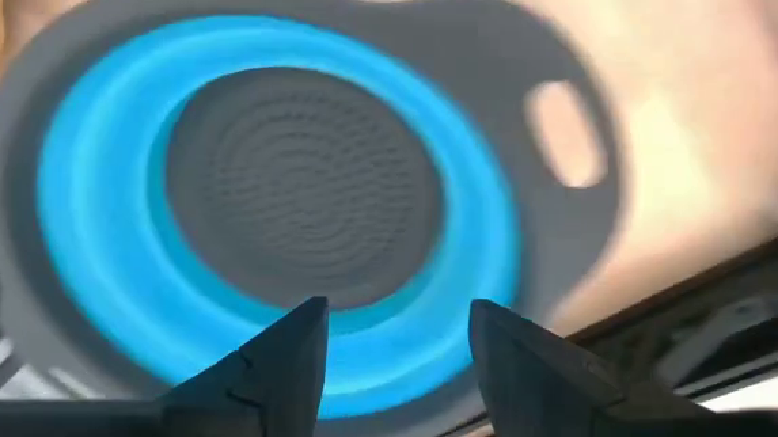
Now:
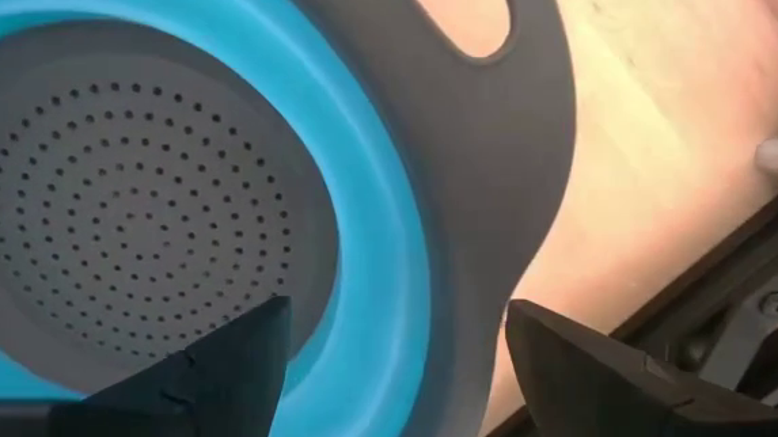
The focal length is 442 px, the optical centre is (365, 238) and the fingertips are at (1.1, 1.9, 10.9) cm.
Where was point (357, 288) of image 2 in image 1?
[457, 259]
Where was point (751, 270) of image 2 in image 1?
[733, 290]
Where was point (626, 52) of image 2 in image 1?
[684, 122]
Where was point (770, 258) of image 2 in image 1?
[747, 286]
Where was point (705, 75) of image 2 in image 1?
[741, 146]
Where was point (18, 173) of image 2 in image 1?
[228, 145]
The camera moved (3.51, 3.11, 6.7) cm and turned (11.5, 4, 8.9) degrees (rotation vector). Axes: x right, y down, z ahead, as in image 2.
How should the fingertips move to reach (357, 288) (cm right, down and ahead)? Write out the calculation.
In image 1: (457, 259)
Lens distortion: small
With the camera's turn undone = (457, 259) rotated by (-11.5, -4, -8.9) degrees = (436, 336)
Disparity in x = 436 - 357 = 79 px
Pixels from centre = 436 - 365 = 71 px
Depth = (focal length × move right - pixels from centre × move ahead) / disparity = (442 × 3.51 - 71 × 6.7) / 79 = (1551.42 - 475.7) / 79 = 1075.72 / 79 = 13.6 cm
Right of the camera = (x - centre x) × depth / focal length = (357 - 365) × 13.6 / 442 = -0.2 cm
Down from the camera = (y - centre y) × depth / focal length = (288 - 238) × 13.6 / 442 = 1.5 cm
Offset = (right, down, depth) - fingertips = (-0.2, 1.5, 13.6) - (1.1, 1.9, 10.9) = (-1.3, -0.4, 2.7) cm
If I closed now, would that point be between the fingertips? no
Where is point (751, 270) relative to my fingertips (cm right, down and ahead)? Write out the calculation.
In image 1: (733, 290)
Lens distortion: small
With the camera's turn undone = (733, 290) rotated by (-11.5, -4, -8.9) degrees = (704, 322)
Disparity in y = 322 - 270 = 52 px
Pixels from centre = 322 - 238 = 84 px
Depth = (focal length × move down - pixels from centre × move ahead) / disparity = (442 × 3.11 - 84 × 6.7) / 52 = (1374.62 - 562.8) / 52 = 811.82 / 52 = 15.6 cm
Right of the camera ≈ 13.8 cm
Down from the camera ≈ 1.1 cm
Offset = (right, down, depth) - fingertips = (13.8, 1.1, 15.6) - (1.1, 1.9, 10.9) = (12.7, -0.8, 4.7) cm
If I closed now, would that point be between the fingertips? no
